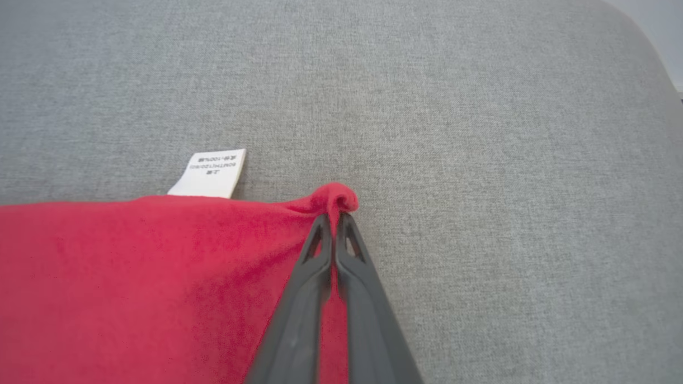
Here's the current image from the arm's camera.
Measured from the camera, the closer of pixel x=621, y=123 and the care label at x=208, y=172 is the care label at x=208, y=172.
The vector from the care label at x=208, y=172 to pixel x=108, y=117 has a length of 6.6 cm.
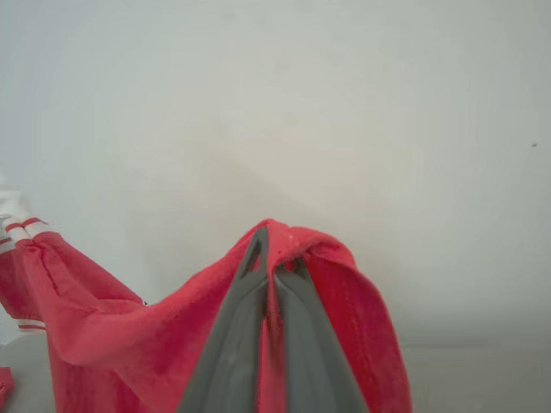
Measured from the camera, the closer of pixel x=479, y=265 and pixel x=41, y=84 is pixel x=479, y=265.
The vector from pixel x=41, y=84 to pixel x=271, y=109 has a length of 40.1 cm.
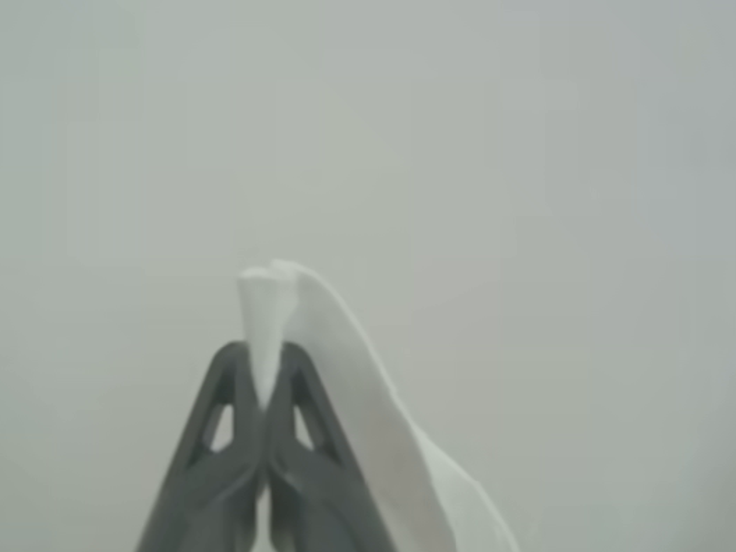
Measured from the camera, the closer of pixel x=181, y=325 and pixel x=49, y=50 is pixel x=49, y=50.
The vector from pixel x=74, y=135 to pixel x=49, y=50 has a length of 3.7 cm.
